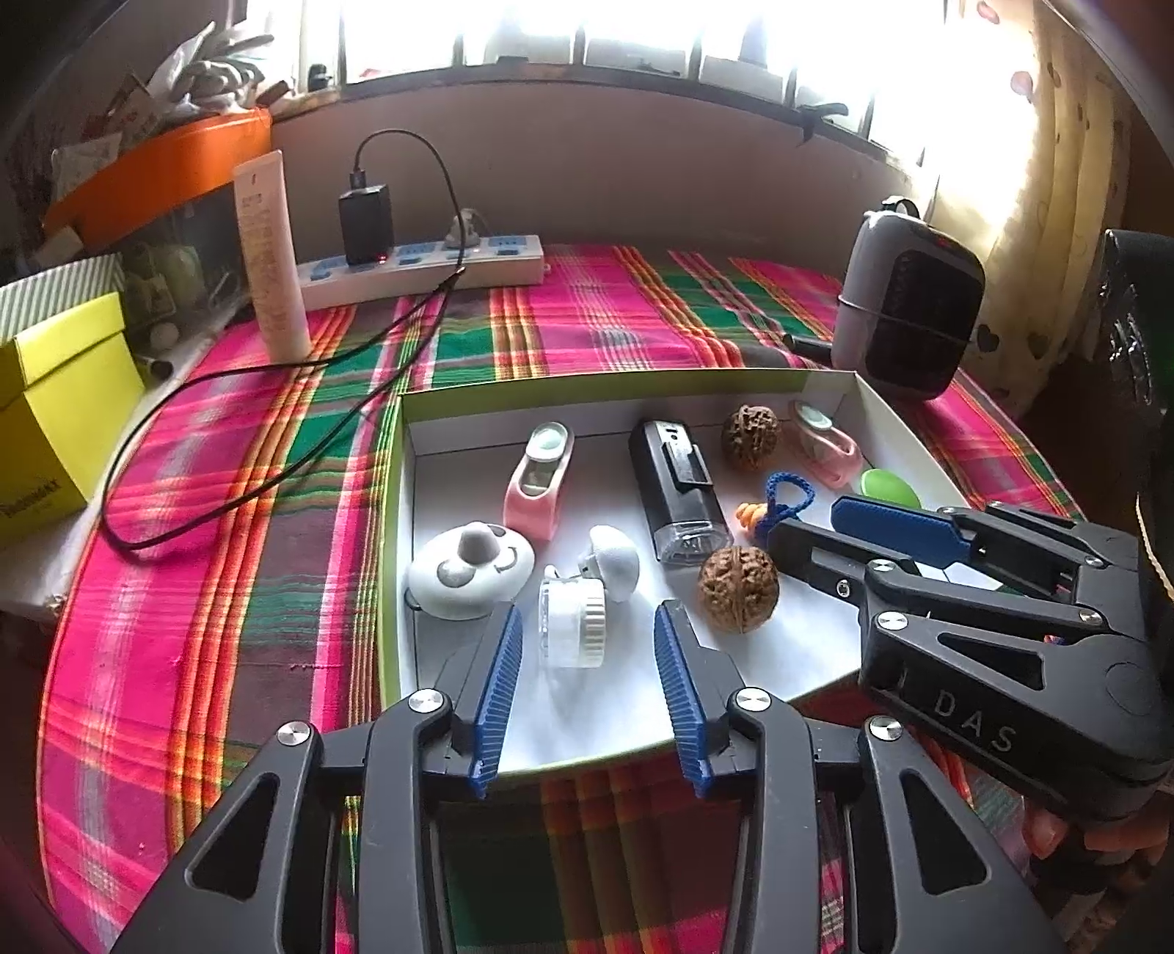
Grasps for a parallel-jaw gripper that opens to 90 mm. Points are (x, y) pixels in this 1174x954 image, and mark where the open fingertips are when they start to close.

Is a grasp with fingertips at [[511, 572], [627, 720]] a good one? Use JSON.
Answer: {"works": false, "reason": "blocked"}

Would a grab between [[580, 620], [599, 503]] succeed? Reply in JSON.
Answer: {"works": false, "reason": "finger_hits_object"}

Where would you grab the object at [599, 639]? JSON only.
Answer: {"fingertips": [[506, 638], [632, 642]]}

